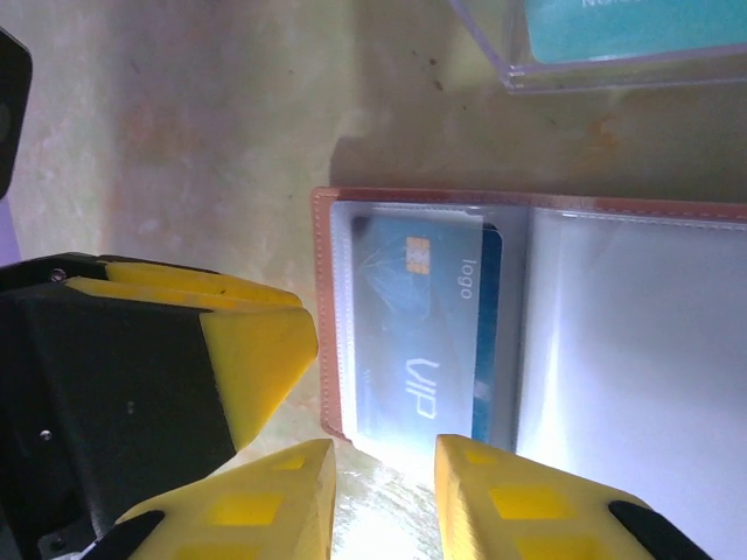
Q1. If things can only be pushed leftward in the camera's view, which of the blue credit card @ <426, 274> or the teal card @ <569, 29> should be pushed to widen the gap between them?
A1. The blue credit card

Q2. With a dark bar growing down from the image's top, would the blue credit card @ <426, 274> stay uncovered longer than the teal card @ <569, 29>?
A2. Yes

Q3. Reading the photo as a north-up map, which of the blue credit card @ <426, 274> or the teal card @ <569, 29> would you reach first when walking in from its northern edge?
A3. The teal card

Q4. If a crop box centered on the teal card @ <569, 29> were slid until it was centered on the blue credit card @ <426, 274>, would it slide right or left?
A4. Left

